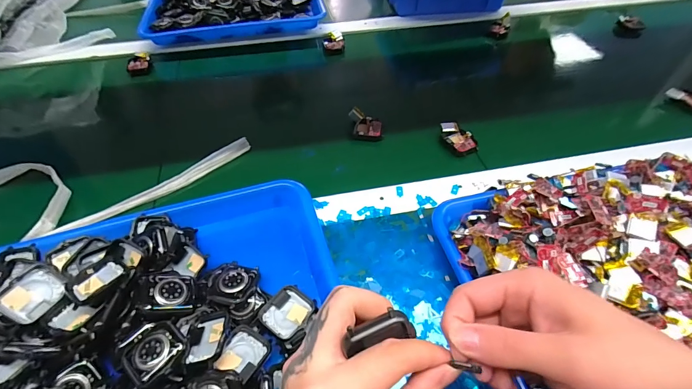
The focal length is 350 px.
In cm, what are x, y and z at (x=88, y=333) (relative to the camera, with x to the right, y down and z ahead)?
(-19.3, 10.4, 26.2)

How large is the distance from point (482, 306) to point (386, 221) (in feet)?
0.610

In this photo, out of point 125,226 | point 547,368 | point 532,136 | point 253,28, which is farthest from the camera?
point 532,136

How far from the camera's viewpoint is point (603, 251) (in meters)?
0.292

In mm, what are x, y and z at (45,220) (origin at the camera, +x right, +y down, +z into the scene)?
(-317, 28, 368)

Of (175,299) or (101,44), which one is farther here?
(101,44)

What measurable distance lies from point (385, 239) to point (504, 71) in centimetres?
120.5

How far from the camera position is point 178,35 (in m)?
0.601

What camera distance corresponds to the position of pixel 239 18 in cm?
63.7

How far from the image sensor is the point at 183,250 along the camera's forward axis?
33.7cm

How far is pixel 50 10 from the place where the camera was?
67.2cm

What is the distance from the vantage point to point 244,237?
381mm

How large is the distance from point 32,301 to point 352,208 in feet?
0.966

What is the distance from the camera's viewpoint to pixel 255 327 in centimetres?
30.2

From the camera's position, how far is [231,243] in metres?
0.377

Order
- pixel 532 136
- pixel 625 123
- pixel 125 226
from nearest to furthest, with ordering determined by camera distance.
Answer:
pixel 125 226
pixel 625 123
pixel 532 136

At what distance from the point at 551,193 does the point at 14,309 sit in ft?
1.540

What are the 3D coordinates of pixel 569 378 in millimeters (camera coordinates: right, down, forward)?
(108, 89, 168)

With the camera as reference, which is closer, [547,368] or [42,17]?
[547,368]

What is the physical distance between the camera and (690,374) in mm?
169

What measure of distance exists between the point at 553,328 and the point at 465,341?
0.048 metres

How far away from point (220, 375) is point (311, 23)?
58.8cm
